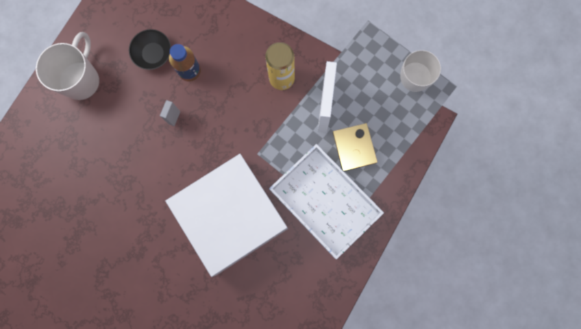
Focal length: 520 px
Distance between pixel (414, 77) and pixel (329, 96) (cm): 23.5
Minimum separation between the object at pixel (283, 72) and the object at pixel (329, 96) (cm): 6.1
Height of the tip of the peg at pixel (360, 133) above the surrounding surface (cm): 0.8
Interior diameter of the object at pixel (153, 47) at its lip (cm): 8.5
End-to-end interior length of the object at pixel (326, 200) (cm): 17.8
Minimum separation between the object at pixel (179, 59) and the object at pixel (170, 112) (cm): 6.4
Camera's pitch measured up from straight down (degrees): 9
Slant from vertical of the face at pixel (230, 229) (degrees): 90
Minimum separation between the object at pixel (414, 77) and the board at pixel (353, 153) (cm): 11.0
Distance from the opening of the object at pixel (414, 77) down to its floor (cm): 5.4
